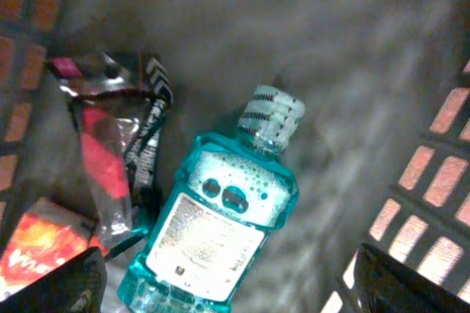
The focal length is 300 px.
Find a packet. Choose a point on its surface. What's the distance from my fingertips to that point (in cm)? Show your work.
Where the fingertips would meet: pixel (228, 261), depth ≈ 9.5 cm
Packet: pixel (113, 83), depth ≈ 17.7 cm
Forward = object depth - fingertip depth = 17.7 - 9.5 = 8.2 cm
Right of the fingertips ≈ -6.9 cm
Down from the fingertips ≈ -7.6 cm
Straight-line distance = sqrt(forward^2 + right^2 + down^2) = sqrt(8.2^2 + (-6.9)^2 + (-7.6)^2) = 13.1 cm
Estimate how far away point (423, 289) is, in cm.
6.5
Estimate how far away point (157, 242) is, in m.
0.188
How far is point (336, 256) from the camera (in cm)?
21.6
